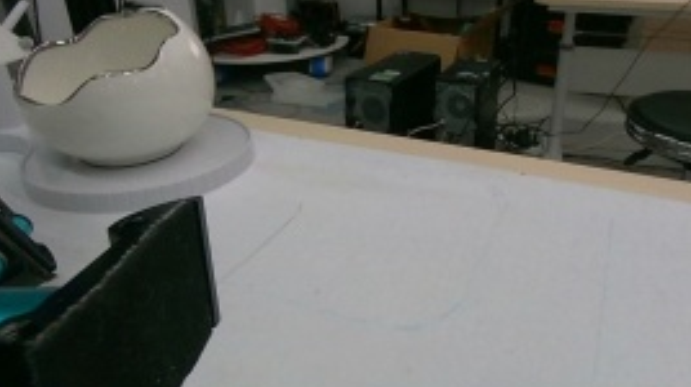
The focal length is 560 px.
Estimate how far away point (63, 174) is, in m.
0.40
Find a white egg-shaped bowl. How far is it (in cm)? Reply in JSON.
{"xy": [114, 86], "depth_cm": 35.9}
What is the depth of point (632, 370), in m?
0.26
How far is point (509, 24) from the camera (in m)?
2.83
